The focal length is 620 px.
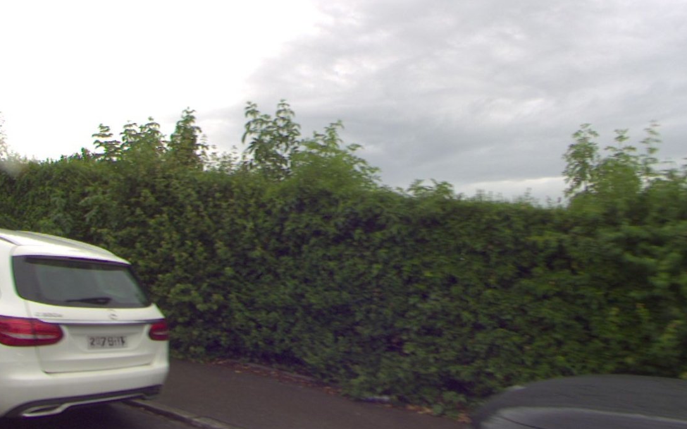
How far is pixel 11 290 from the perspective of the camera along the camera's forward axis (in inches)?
161

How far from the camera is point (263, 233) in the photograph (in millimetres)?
7684

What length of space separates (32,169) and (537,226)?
25.6 feet

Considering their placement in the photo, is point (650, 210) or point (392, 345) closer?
point (650, 210)

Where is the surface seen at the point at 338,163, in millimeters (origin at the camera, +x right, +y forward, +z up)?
(-76, 8115, 623)

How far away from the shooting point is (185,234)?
814cm

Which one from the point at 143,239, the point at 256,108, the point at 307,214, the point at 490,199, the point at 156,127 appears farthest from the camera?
the point at 156,127

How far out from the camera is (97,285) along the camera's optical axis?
17.0 ft

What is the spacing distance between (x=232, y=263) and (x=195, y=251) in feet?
1.88

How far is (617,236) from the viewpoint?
5.68 m

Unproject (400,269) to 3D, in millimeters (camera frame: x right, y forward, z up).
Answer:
(625, 6904, -591)

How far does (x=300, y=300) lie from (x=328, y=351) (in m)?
0.72

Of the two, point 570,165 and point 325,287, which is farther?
point 570,165

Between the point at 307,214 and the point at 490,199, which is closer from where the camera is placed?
the point at 490,199

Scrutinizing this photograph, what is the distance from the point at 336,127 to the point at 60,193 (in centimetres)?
410

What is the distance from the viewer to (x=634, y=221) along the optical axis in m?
5.83

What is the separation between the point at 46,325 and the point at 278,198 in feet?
13.0

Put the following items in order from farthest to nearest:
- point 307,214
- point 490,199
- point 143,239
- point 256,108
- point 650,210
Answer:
point 256,108 → point 143,239 → point 307,214 → point 490,199 → point 650,210

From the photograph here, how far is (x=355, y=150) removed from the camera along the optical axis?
303 inches

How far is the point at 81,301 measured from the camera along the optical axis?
4320mm

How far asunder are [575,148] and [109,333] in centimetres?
823

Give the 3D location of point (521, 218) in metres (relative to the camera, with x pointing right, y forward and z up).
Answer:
(1.79, 6.42, -0.05)

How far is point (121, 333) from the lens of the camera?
177 inches
